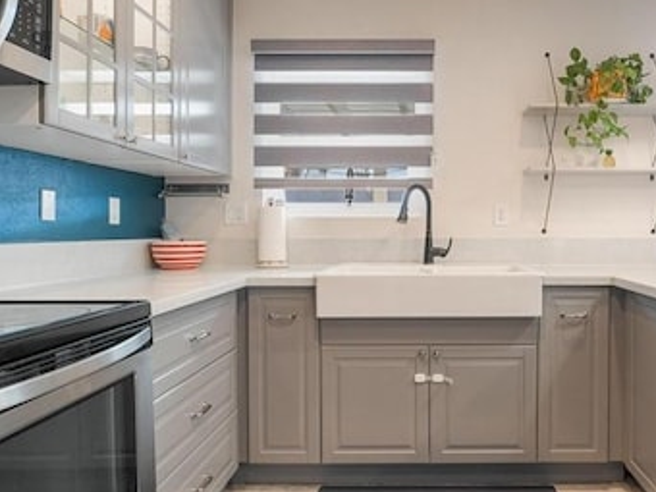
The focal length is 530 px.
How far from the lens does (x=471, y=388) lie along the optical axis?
6.96ft

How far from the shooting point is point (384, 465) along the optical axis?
2233 mm

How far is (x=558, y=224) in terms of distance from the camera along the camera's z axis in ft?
8.68

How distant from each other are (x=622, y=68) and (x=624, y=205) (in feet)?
2.31

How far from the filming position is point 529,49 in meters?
2.65

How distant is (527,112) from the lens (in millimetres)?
2633

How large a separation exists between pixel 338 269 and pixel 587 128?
143 centimetres

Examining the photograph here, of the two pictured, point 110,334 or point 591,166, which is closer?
point 110,334

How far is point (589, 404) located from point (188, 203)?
7.16ft

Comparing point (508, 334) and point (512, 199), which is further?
point (512, 199)

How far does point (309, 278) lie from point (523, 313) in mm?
882

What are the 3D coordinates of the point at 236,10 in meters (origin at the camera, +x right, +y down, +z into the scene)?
(-0.44, -1.22, 2.90)

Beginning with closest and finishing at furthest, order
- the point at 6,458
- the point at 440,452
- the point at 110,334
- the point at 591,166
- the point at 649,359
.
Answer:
the point at 6,458 → the point at 110,334 → the point at 649,359 → the point at 440,452 → the point at 591,166

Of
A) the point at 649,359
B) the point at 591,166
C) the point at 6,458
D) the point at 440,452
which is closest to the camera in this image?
the point at 6,458

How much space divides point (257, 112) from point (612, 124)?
71.9 inches

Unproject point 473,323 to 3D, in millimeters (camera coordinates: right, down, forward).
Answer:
(606, 317, 2113)

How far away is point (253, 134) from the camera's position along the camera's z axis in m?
2.91

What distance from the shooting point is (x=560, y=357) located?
2.07m

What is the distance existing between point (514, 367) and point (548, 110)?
52.7 inches

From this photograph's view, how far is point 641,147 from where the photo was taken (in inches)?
101

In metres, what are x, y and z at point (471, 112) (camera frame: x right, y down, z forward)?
(0.77, -0.70, 2.71)

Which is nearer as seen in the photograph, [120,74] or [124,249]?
[120,74]

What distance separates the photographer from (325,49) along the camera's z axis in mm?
2804
